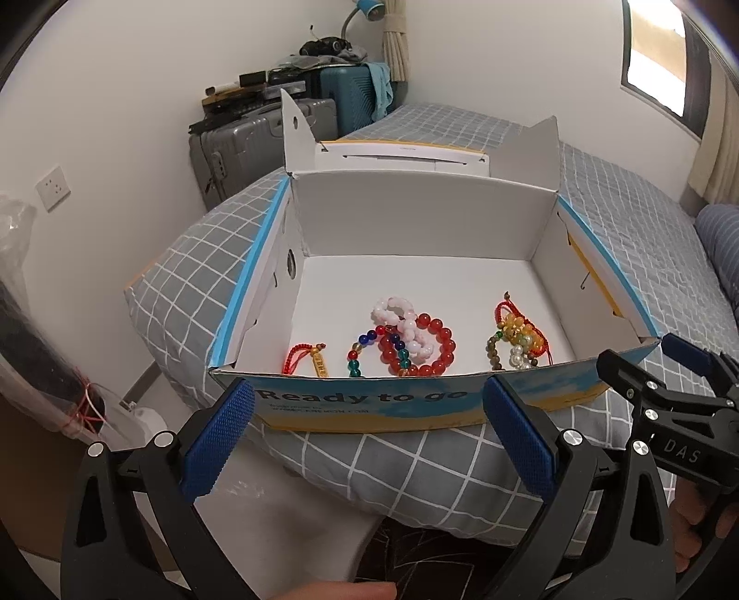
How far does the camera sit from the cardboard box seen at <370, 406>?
169 mm.
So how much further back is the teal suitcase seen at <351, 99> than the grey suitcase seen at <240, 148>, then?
246 mm.
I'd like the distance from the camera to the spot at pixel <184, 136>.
604 mm.
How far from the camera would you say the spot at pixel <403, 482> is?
208 mm.
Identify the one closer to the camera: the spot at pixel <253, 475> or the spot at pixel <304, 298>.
The spot at pixel <304, 298>.
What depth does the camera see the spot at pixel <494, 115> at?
961 mm.
